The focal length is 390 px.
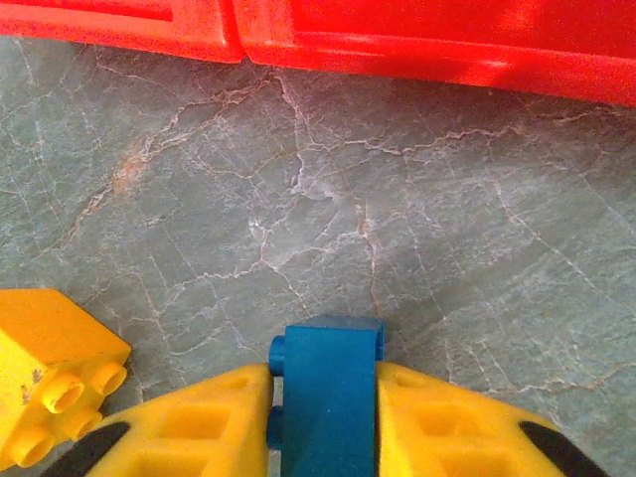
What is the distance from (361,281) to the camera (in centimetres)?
11.1

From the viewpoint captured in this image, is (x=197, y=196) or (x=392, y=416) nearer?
(x=392, y=416)

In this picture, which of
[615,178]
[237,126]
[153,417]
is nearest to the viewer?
[153,417]

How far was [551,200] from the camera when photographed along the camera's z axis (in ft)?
0.34

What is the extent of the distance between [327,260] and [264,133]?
4.6 centimetres

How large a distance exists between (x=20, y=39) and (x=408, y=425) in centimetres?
19.4

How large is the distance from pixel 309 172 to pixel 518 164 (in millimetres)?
59

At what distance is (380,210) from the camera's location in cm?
11.3

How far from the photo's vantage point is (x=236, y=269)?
0.12 metres

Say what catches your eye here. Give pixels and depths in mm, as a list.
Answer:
- blue lego (330,382): 81 mm
- red containers (418,45): 81 mm

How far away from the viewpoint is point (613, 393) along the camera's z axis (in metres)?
0.09

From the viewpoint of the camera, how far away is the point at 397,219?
111 millimetres

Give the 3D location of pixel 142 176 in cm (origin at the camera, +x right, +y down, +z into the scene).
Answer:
(-6.1, -2.0, 13.2)

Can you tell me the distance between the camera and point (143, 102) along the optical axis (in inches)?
5.35

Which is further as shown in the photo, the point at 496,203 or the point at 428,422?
the point at 496,203

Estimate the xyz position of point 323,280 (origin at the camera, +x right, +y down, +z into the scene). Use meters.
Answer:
(0.000, 0.013, 0.114)

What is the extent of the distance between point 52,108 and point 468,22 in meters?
0.15

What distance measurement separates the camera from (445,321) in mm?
105
